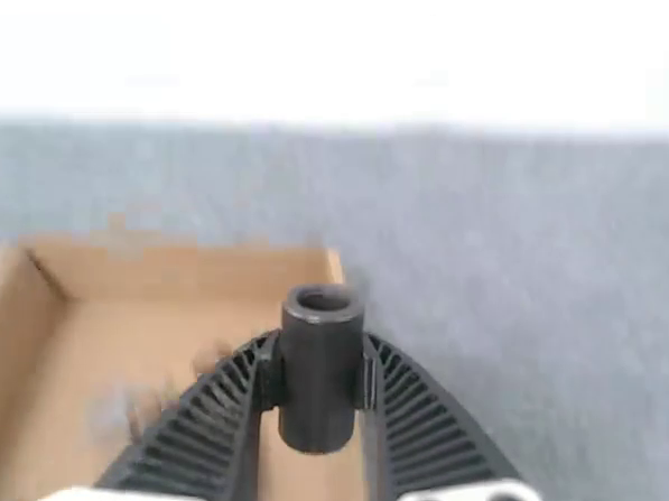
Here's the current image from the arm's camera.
depth to the spot at pixel (113, 411) (cm)	22.8
camera-to-spot at pixel (143, 343) distance (cm)	25.1
camera depth of the spot at pixel (458, 14) (cm)	34.8
the spot at pixel (573, 77) camera distance (cm)	40.2
true distance the spot at pixel (113, 411) to the spot at pixel (573, 77) (cm)	39.6
measured depth of the spot at pixel (561, 191) (cm)	40.0
